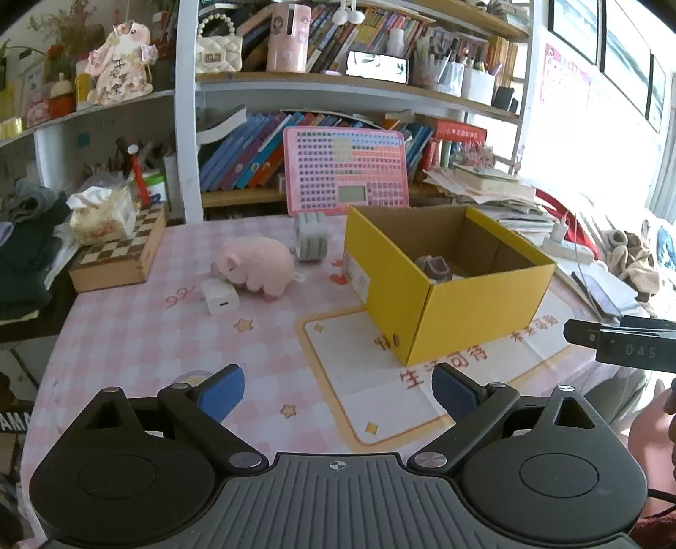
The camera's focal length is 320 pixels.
In which direction, rightward or leftward from the camera, would a sideways sweep of the grey striped roll at (311, 237) bring it into contact with the tissue pack at (104, 211)? Answer: leftward
After rotating the picture half a turn, is the pink keyboard toy at (347, 171) on the left or right of the tissue pack at (104, 211)? Answer: left
Which of the bookshelf at (338, 85) or the tissue pack at (104, 211) could a straight wire from the camera reach only using the longer length? Answer: the bookshelf
